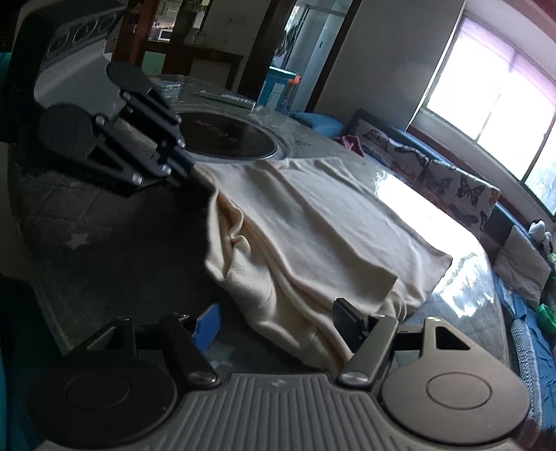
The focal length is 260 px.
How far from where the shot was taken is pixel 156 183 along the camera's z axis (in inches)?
6.70

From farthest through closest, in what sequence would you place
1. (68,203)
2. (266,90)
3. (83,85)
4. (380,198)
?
(266,90), (380,198), (68,203), (83,85)

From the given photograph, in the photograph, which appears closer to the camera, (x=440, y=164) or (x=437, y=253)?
(x=437, y=253)

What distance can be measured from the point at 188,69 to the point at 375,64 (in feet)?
6.555

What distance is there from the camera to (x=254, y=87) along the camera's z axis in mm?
2369

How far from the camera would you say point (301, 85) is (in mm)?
3658

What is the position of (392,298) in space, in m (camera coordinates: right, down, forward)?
(0.098, 0.050, 0.204)

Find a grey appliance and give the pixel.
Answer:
(72, 69)

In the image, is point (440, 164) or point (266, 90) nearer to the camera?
point (440, 164)

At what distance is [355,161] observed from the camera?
1.890 feet

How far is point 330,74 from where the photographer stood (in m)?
1.808

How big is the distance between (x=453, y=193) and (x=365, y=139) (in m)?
0.755

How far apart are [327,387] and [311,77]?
14.548ft

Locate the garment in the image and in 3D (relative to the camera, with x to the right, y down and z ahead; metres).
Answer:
(312,226), at (0.036, -0.015, 0.264)

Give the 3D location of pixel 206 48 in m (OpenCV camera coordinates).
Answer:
(-0.736, -1.984, 2.048)

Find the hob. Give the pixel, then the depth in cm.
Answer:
(226, 135), 43.7 cm

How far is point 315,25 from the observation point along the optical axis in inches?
119.44

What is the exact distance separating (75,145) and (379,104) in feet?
6.998

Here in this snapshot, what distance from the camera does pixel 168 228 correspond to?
0.214m

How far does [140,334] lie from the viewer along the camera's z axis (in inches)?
3.10
